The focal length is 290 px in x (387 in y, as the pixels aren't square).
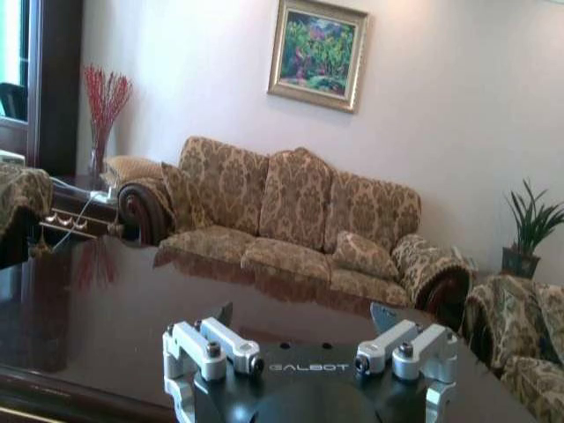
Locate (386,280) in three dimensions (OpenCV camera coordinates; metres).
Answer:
(0.661, 0.317, 1.852)

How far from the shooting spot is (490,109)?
2491 mm

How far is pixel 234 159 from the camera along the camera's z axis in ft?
7.822

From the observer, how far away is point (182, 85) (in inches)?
103.89

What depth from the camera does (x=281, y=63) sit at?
2.555 m

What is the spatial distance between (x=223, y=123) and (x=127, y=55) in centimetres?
101.9

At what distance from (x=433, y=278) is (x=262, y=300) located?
1.124m

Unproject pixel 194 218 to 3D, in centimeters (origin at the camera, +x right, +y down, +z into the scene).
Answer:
(-64.2, 1.9, 203.9)

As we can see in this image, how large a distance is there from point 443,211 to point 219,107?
215.8cm

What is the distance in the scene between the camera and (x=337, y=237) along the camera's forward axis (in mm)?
2291

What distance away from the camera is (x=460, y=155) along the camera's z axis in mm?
2533

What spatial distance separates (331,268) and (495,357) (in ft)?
3.084

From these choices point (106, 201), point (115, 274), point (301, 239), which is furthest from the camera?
point (301, 239)

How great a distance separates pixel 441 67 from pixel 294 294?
2188mm

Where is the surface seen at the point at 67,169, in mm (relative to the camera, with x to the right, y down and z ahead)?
(-2034, -321, 2665)

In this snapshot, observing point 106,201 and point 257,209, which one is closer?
point 106,201

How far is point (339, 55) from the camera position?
2.512 metres

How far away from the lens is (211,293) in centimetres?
110.1

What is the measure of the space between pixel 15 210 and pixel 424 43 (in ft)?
9.619

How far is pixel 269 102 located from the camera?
8.547 ft

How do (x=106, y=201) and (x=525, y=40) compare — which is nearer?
(x=106, y=201)

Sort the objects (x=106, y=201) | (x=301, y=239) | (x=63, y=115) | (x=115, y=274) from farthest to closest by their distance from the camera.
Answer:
(x=63, y=115), (x=301, y=239), (x=106, y=201), (x=115, y=274)

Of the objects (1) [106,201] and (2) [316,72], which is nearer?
(1) [106,201]
